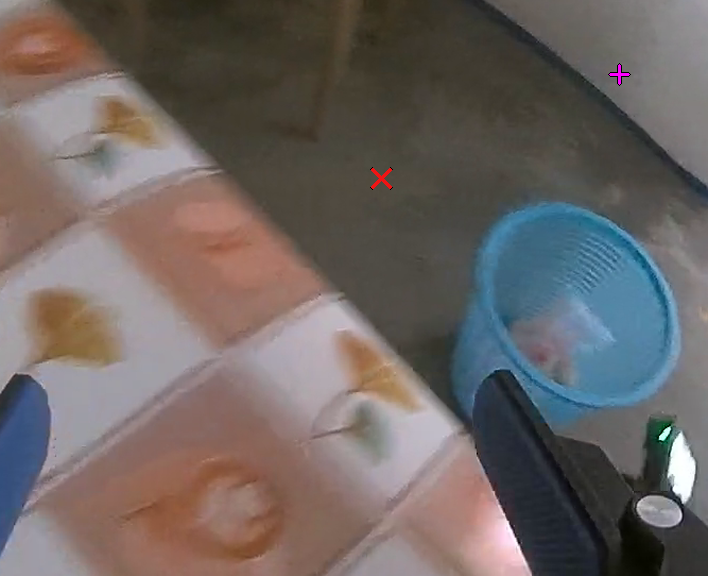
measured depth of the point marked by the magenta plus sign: 118.2 centimetres.
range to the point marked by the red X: 101.1 centimetres.
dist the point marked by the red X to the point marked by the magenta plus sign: 57.7 centimetres.
